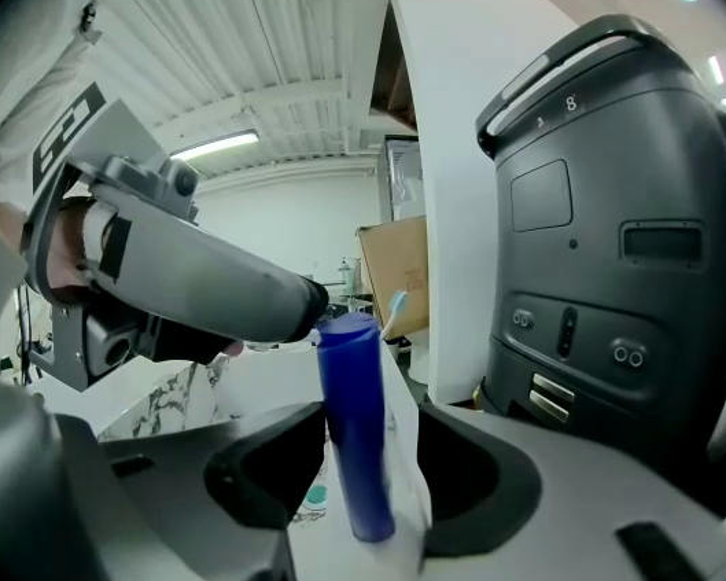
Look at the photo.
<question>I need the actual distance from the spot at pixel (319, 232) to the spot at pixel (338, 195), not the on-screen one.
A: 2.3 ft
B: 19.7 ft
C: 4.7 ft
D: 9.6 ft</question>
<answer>A</answer>
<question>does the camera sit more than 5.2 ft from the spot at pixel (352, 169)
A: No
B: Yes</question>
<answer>B</answer>
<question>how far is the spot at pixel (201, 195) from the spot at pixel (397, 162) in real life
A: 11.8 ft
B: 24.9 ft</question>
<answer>A</answer>
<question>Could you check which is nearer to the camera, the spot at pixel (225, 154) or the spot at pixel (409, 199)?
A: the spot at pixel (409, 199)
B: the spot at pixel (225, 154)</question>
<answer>A</answer>
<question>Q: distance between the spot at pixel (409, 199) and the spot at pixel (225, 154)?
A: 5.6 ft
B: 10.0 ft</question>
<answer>B</answer>
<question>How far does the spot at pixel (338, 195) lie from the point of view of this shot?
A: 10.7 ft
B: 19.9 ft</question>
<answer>A</answer>
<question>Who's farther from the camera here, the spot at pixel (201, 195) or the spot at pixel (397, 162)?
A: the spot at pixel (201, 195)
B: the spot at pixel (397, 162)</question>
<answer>A</answer>
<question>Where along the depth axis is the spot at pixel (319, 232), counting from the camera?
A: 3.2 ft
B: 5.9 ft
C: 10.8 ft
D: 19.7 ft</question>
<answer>C</answer>
